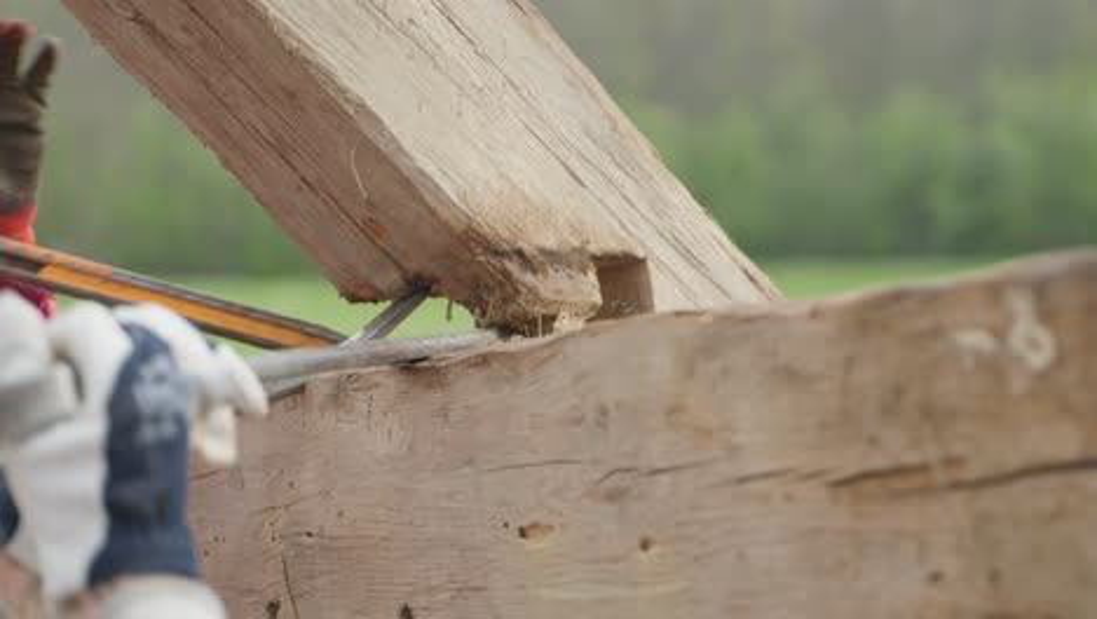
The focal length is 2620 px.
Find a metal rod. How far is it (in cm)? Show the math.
Pixel: (357, 357)
Opposite edges: (254, 371), (498, 336)
Span in the image = sqrt((498 - 254)^2 + (371 - 336)^2) = 246 px
Real span ≈ 19.0 cm
Distance = focal length * real span / span in the image = 2620 * 19.0 / 246 = 202.4 cm
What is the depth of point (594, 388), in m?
1.950
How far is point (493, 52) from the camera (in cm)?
206.0
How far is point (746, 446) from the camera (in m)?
1.906
